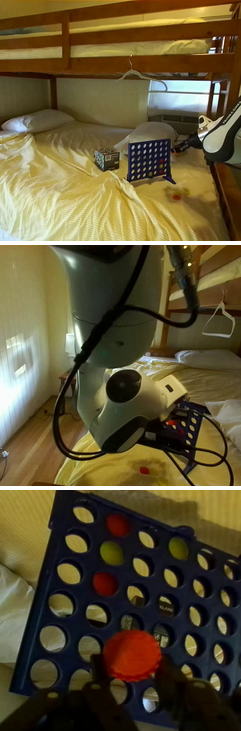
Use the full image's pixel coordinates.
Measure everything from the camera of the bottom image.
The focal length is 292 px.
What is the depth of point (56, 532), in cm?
24.4
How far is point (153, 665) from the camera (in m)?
0.159
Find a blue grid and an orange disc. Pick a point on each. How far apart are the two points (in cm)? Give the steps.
Blue grid: pixel (155, 585), depth ≈ 26.5 cm
Orange disc: pixel (132, 654), depth ≈ 15.9 cm
Offset across the image ≈ 6.9 cm
Depth offset = 26.5 - 15.9 = 10.6 cm
Straight-line distance = √(offset across the image² + depth offset²) = √(6.9² + 10.6²) = 12.6 cm
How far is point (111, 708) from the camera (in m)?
0.102
